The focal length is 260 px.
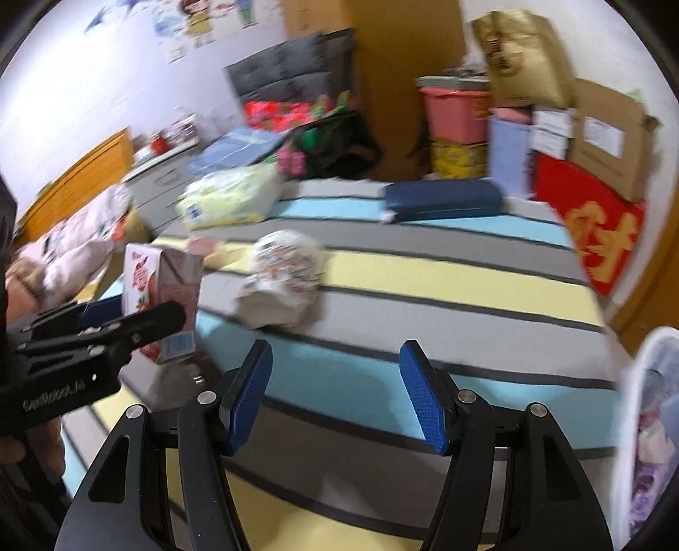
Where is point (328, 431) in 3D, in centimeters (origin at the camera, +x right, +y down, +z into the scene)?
(-0.3, 8.4, 12.8)

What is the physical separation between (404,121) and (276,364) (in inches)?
37.56

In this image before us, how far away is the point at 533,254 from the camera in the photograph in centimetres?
19.4

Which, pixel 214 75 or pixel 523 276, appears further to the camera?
pixel 214 75

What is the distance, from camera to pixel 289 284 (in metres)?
0.19

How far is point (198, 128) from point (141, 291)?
1.29 m

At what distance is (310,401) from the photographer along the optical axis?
14.4 centimetres

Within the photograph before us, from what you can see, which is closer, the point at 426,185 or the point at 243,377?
the point at 243,377

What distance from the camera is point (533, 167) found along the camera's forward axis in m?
0.58

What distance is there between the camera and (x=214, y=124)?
3.458 feet

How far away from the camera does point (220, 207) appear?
11.95 inches

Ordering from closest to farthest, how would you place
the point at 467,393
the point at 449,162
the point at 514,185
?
the point at 467,393 → the point at 514,185 → the point at 449,162

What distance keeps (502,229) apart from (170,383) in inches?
13.28

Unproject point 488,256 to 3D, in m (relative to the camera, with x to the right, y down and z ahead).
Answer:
(0.140, -0.022, 0.204)

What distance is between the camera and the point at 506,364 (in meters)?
0.13

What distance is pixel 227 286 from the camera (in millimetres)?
235

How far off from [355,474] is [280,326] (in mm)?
117

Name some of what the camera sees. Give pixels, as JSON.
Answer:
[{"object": "white trash basket", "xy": [645, 424]}]
